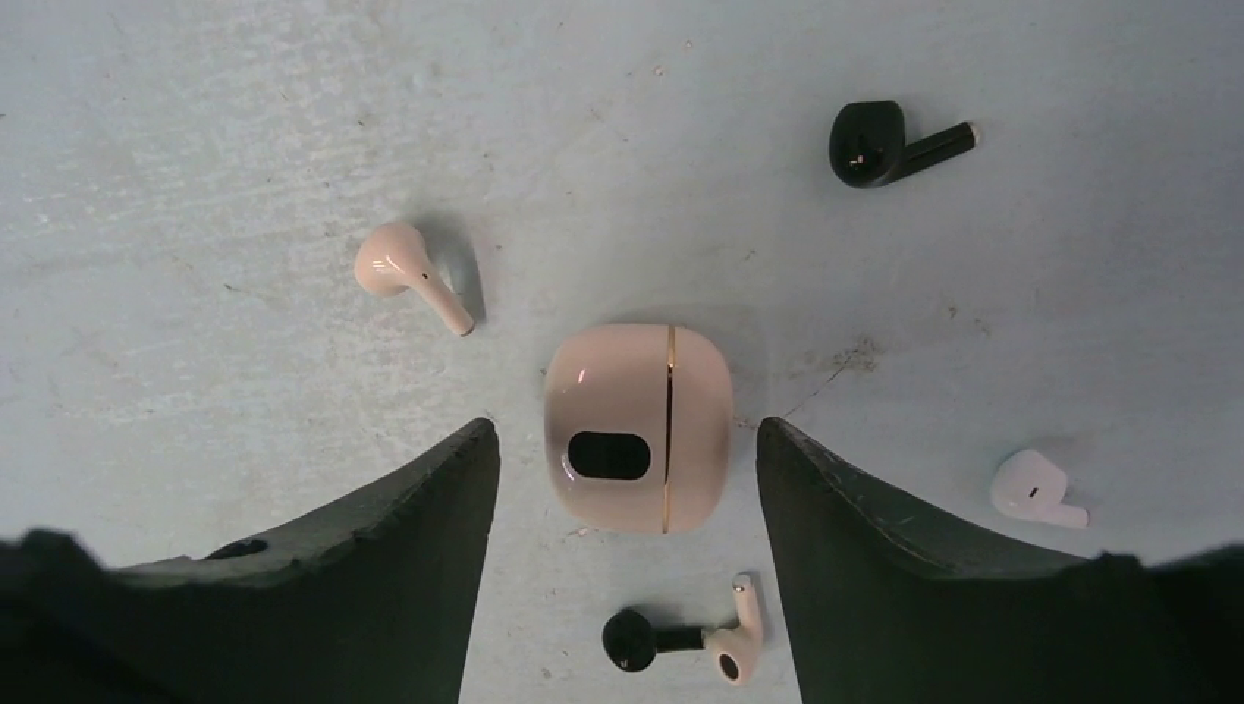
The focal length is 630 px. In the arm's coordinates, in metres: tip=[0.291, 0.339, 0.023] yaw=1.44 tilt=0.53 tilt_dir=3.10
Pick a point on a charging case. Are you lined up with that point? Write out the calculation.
Charging case: pixel (637, 382)
Where the gripper would land: (624, 428)
Gap right in the image ~ 0.003 m
Gap up in the image ~ 0.015 m
Image right, in the arm's axes = (cos(yaw), sin(yaw)) = (cos(1.44), sin(1.44)) = (0.130, 0.991)
Image up, in the arm's axes = (-sin(yaw), cos(yaw)) = (-0.991, 0.130)
Move = gap right * image right + gap up * image up = 0.003 * (0.130, 0.991) + 0.015 * (-0.991, 0.130) = (-0.014, 0.005) m
Target = tip + move = (0.291, 0.339) + (-0.014, 0.005) = (0.277, 0.344) m
Length of the move = sqrt((-0.014)**2 + 0.005**2) = 0.015 m
Lined up (within 0.02 m)? 0.015 < 0.02, so yes
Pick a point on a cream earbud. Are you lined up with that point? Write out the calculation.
Cream earbud: pixel (395, 267)
Where the gripper would land: (624, 428)
Gap right in the image ~ -0.051 m
Gap up in the image ~ 0.038 m
Image right, in the arm's axes = (cos(yaw), sin(yaw)) = (cos(1.44), sin(1.44)) = (0.130, 0.991)
Image up, in the arm's axes = (-sin(yaw), cos(yaw)) = (-0.991, 0.130)
Move = gap right * image right + gap up * image up = -0.051 * (0.130, 0.991) + 0.038 * (-0.991, 0.130) = (-0.044, -0.046) m
Target = tip + move = (0.291, 0.339) + (-0.044, -0.046) = (0.247, 0.293) m
Length of the move = sqrt((-0.044)**2 + (-0.046)**2) = 0.064 m
Lined up (within 0.02 m)? 0.064 >= 0.02, so no
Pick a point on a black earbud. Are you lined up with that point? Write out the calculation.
Black earbud: pixel (875, 157)
Where the gripper would land: (624, 428)
Gap right in the image ~ 0.052 m
Gap up in the image ~ 0.061 m
Image right, in the arm's axes = (cos(yaw), sin(yaw)) = (cos(1.44), sin(1.44)) = (0.130, 0.991)
Image up, in the arm's axes = (-sin(yaw), cos(yaw)) = (-0.991, 0.130)
Move = gap right * image right + gap up * image up = 0.052 * (0.130, 0.991) + 0.061 * (-0.991, 0.130) = (-0.054, 0.059) m
Target = tip + move = (0.291, 0.339) + (-0.054, 0.059) = (0.237, 0.398) m
Length of the move = sqrt((-0.054)**2 + 0.059**2) = 0.080 m
Lined up (within 0.02 m)? 0.080 >= 0.02, so no
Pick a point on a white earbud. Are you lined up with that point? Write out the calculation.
White earbud: pixel (1030, 483)
Where the gripper would land: (624, 428)
Gap right in the image ~ 0.103 m
Gap up in the image ~ -0.019 m
Image right, in the arm's axes = (cos(yaw), sin(yaw)) = (cos(1.44), sin(1.44)) = (0.130, 0.991)
Image up, in the arm's axes = (-sin(yaw), cos(yaw)) = (-0.991, 0.130)
Move = gap right * image right + gap up * image up = 0.103 * (0.130, 0.991) + (-0.019) * (-0.991, 0.130) = (0.032, 0.100) m
Target = tip + move = (0.291, 0.339) + (0.032, 0.100) = (0.323, 0.439) m
Length of the move = sqrt(0.032**2 + 0.100**2) = 0.105 m
Lined up (within 0.02 m)? 0.105 >= 0.02, so no
